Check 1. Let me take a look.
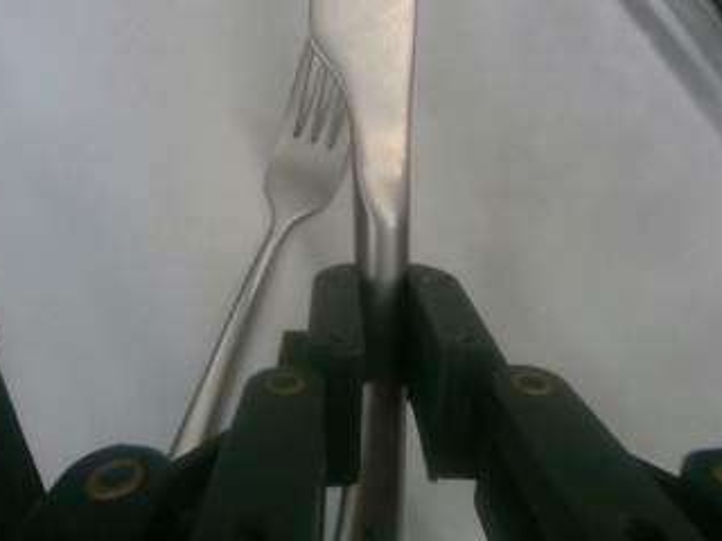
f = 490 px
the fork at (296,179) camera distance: 159 millimeters
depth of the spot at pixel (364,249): 91 millimeters
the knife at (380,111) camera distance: 93 millimeters
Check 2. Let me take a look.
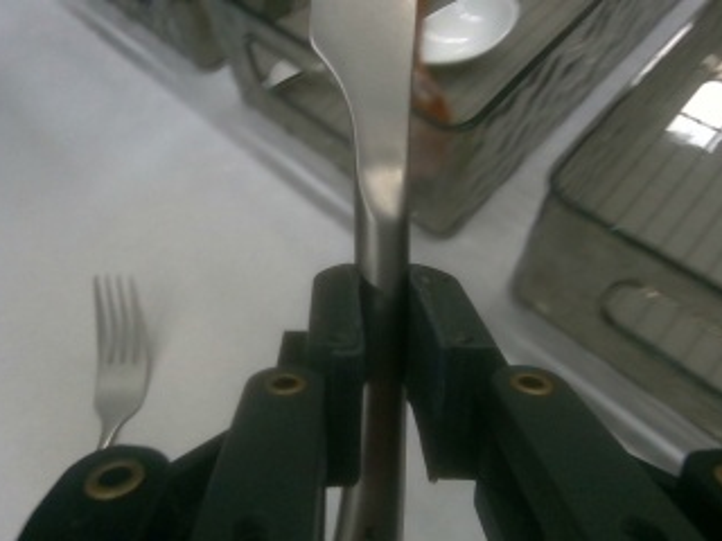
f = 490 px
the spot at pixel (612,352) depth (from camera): 189 millimeters
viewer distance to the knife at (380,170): 94 millimeters
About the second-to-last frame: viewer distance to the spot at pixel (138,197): 159 millimeters
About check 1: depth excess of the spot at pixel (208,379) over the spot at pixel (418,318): 64 millimeters
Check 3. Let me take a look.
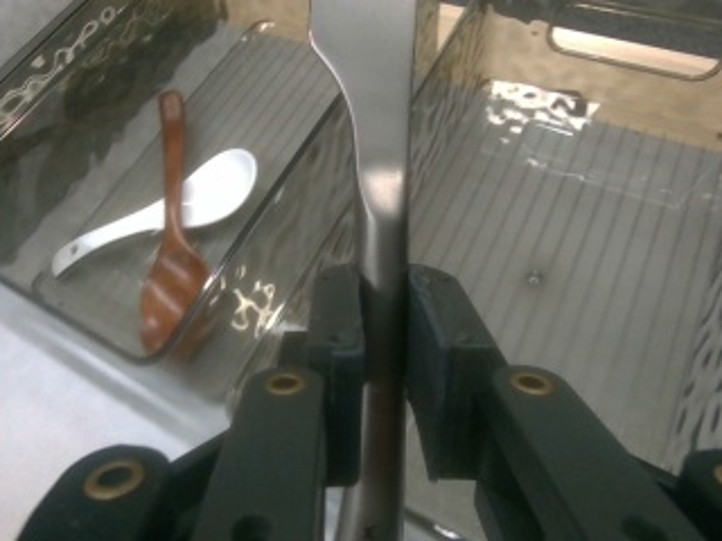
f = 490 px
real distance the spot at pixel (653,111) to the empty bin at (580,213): 76 millimeters
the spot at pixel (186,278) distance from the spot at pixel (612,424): 212 millimeters
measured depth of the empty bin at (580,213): 267 millimeters
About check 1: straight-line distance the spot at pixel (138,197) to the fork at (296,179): 53 millimeters
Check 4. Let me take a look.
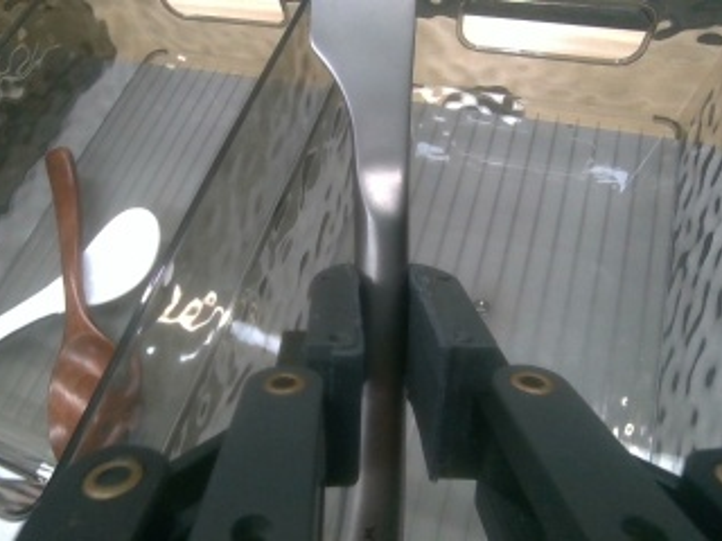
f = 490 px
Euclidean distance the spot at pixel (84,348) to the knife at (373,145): 192 millimeters
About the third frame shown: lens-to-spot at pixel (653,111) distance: 281 millimeters
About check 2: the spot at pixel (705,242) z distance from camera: 219 millimeters
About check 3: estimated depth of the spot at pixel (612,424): 218 millimeters
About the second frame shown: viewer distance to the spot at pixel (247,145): 265 millimeters
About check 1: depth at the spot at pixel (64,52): 169 millimeters
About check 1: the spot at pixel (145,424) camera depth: 146 millimeters
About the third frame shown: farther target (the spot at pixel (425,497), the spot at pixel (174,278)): the spot at pixel (174,278)
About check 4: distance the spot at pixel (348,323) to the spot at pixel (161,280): 112 millimeters
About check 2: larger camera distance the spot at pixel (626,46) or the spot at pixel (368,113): the spot at pixel (626,46)
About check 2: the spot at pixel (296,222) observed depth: 241 millimeters
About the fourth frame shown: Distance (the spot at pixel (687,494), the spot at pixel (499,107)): 246 millimeters
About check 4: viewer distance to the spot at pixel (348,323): 78 millimeters
